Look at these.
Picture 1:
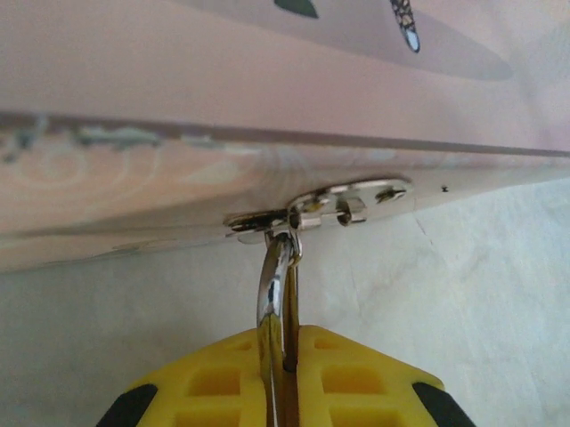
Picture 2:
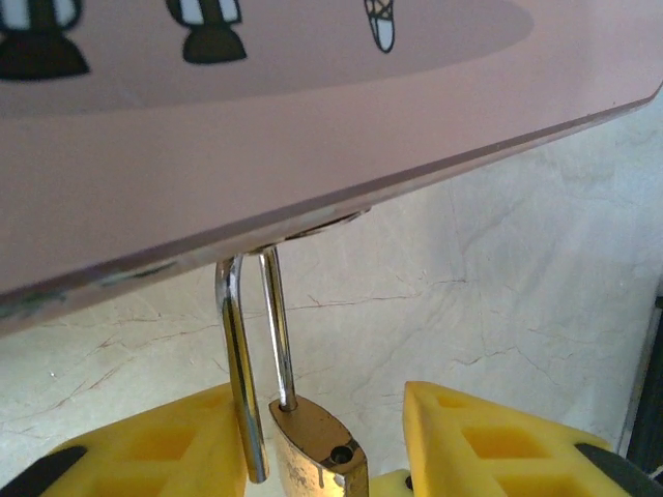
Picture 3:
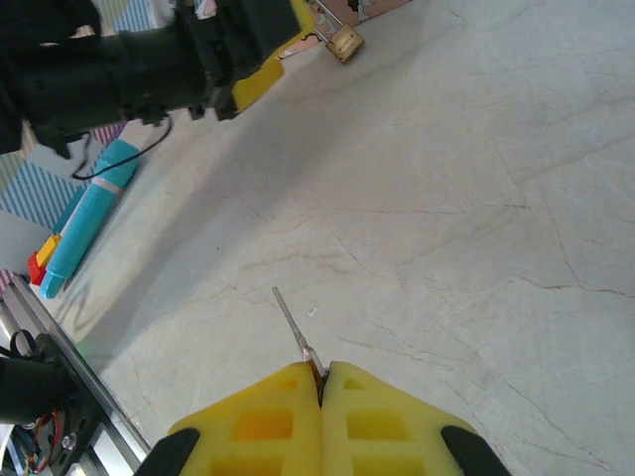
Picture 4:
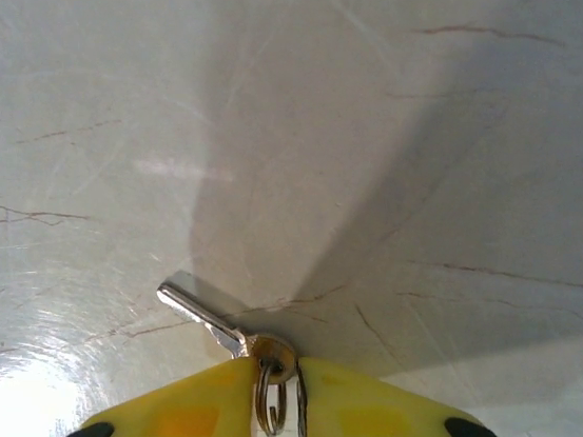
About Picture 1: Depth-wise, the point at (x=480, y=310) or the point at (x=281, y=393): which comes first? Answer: The point at (x=281, y=393).
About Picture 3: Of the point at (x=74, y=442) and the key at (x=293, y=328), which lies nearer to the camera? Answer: The key at (x=293, y=328).
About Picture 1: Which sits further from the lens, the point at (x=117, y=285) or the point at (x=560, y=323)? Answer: The point at (x=560, y=323).
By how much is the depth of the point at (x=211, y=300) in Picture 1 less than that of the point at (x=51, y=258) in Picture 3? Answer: 0.396 m.
